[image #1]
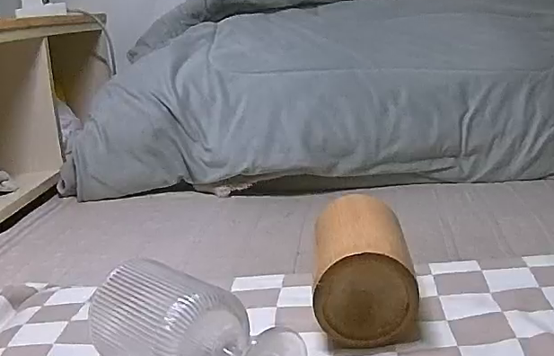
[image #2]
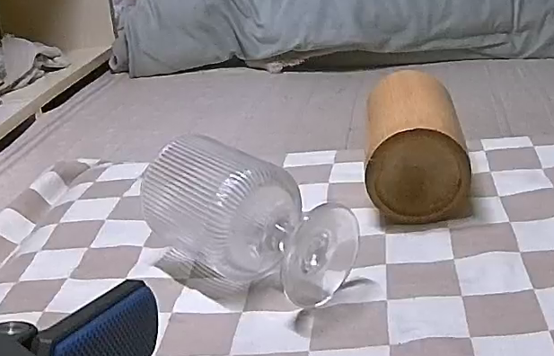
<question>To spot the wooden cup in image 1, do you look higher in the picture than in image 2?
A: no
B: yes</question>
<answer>A</answer>
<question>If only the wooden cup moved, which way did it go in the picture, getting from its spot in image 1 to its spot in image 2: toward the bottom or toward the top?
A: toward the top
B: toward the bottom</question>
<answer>A</answer>
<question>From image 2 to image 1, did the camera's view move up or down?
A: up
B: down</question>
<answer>A</answer>
